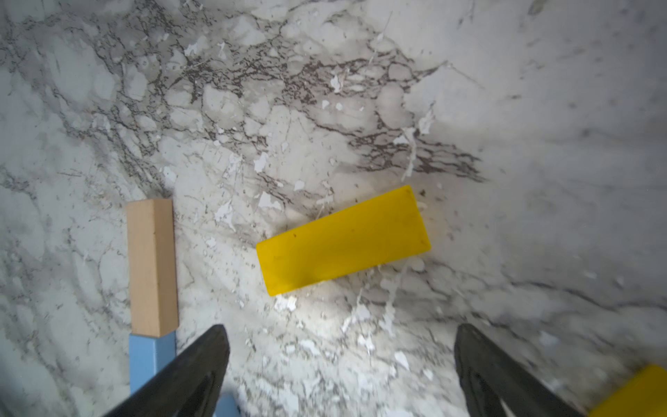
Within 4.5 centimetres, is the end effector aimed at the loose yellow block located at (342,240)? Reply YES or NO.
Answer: YES
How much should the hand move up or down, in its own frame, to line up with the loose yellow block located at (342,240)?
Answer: up: 20 millimetres
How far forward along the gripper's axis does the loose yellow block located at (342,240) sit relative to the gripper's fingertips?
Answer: 37 millimetres
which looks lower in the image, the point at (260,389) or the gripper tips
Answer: the point at (260,389)
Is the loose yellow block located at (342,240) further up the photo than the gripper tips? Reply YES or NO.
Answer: YES
